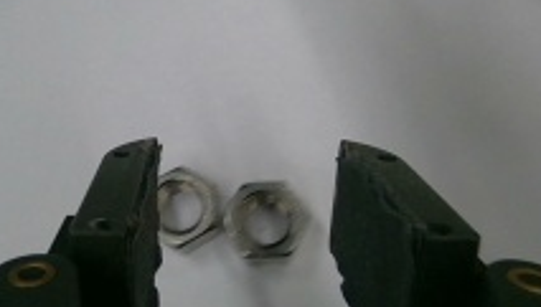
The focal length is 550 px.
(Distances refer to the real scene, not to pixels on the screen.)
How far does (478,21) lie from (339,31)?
0.042m

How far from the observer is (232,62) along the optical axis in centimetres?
17.4

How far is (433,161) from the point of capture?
16.6 cm

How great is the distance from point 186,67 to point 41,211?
6.4 cm

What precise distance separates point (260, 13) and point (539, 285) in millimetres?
130

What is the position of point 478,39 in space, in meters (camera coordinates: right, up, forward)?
(0.062, 0.035, 0.177)

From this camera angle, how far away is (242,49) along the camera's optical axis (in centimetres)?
17.6

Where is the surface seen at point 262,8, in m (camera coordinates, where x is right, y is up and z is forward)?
(-0.003, 0.047, 0.180)

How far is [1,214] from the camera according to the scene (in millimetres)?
159

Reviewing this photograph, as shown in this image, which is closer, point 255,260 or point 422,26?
point 255,260

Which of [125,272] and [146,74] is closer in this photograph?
[125,272]

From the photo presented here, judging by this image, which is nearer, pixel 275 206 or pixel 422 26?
pixel 275 206

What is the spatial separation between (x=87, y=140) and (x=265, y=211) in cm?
5.9

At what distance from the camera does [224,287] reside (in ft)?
0.505

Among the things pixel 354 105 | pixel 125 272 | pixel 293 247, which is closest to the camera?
pixel 125 272

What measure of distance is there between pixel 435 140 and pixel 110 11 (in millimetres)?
111

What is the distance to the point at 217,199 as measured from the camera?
0.529 ft

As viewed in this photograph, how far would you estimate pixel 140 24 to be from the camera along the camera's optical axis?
178 millimetres

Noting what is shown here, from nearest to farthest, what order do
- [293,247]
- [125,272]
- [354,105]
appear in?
1. [125,272]
2. [293,247]
3. [354,105]

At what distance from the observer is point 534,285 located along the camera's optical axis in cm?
7.0

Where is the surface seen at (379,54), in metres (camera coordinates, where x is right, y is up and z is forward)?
(0.033, 0.031, 0.175)

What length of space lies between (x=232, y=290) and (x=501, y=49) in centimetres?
10.8

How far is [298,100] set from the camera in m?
0.171
